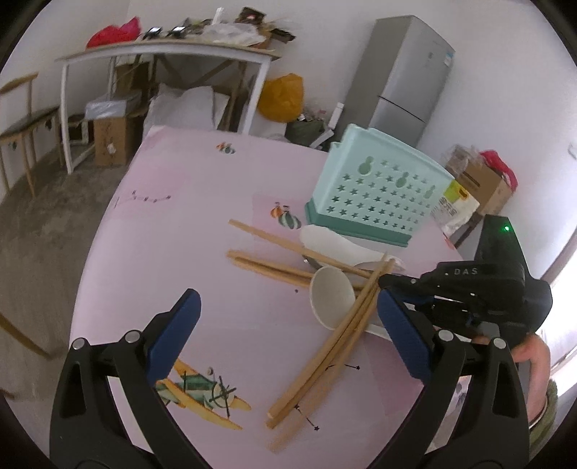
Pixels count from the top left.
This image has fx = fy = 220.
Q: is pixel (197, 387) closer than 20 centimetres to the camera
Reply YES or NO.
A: YES.
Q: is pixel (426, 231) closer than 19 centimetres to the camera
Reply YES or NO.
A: NO.
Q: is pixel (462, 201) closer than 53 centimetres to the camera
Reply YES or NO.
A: NO.
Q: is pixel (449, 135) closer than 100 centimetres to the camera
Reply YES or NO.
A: NO.
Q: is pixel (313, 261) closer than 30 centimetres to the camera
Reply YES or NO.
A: YES.
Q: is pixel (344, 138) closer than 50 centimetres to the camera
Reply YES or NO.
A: YES.
